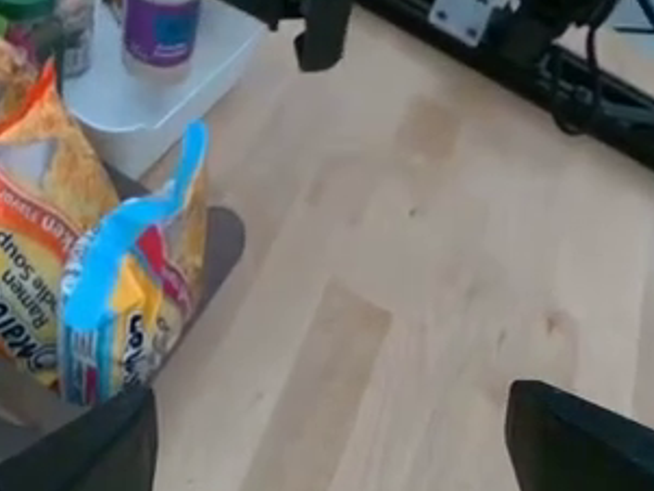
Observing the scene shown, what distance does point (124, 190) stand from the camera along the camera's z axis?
15.39 inches

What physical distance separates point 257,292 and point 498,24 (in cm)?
35.7

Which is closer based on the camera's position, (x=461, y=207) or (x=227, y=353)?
(x=227, y=353)

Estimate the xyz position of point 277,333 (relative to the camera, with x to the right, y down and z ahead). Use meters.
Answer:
(-0.032, 0.056, 0.445)

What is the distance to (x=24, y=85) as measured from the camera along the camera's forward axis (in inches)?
13.53

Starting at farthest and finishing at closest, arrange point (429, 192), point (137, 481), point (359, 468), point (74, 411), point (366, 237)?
point (429, 192) > point (366, 237) > point (359, 468) > point (74, 411) > point (137, 481)

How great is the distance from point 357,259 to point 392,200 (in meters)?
0.066

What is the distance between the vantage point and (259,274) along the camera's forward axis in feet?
1.520

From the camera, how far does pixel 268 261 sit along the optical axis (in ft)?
1.546

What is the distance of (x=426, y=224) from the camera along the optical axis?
21.32 inches

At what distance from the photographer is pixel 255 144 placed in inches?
20.51

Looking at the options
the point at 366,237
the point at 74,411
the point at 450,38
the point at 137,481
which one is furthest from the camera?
the point at 450,38

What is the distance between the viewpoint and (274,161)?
1.704 ft

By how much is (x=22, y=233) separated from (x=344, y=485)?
0.229 meters

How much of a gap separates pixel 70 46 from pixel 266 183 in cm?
16.0

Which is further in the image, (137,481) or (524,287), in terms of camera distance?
(524,287)

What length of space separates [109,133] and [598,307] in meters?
0.390

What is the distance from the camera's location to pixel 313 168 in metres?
0.530

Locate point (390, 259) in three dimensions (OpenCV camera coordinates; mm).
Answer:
(44, 11, 510)

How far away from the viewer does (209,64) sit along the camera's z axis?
496 mm

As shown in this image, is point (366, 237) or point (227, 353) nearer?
point (227, 353)

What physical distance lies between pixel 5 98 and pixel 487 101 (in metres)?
0.435

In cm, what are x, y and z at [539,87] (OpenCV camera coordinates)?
(18.9, -14.0, 65.9)
